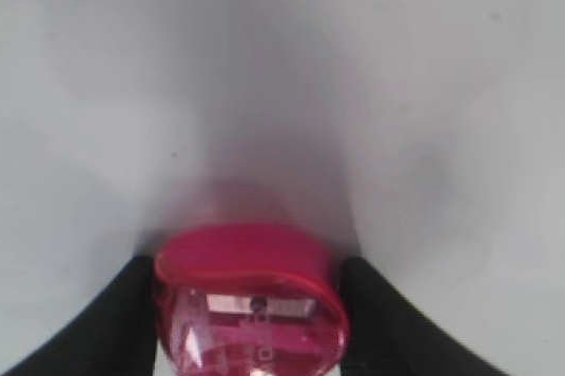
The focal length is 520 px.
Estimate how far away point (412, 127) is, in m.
0.104
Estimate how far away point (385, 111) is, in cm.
10.2
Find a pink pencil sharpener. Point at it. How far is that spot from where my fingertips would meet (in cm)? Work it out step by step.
Where the fingertips would meet: pixel (248, 295), depth ≈ 12.0 cm
Pink pencil sharpener: pixel (253, 323), depth ≈ 10.3 cm
Forward = object depth - fingertip depth = 10.3 - 12.0 = -1.7 cm
Right of the fingertips ≈ 0.1 cm
Down from the fingertips ≈ 0.1 cm
Distance = √(forward² + right² + down²) = √((-1.7)² + 0.1² + 0.1²) = 1.7 cm
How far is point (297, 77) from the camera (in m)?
0.099
